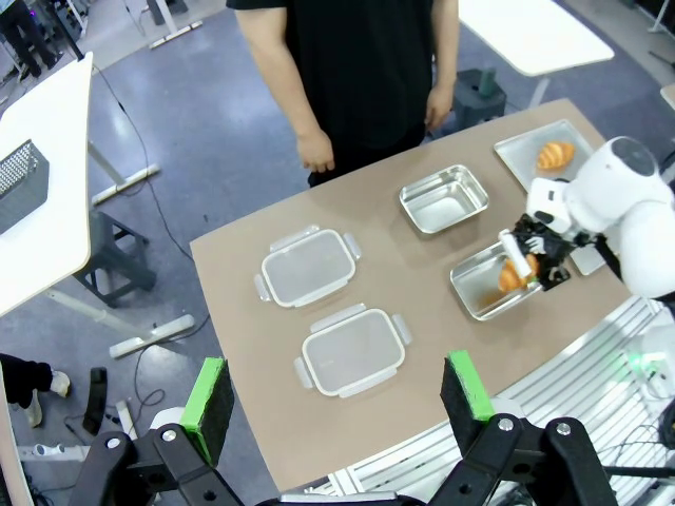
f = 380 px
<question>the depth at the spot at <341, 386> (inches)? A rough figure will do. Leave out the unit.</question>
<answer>28</answer>
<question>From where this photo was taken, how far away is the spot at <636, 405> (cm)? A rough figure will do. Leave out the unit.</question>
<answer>75</answer>
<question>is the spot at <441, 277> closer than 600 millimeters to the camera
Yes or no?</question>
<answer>no</answer>
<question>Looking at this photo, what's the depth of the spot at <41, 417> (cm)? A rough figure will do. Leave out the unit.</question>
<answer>153</answer>
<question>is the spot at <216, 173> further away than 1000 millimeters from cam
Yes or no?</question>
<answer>yes</answer>
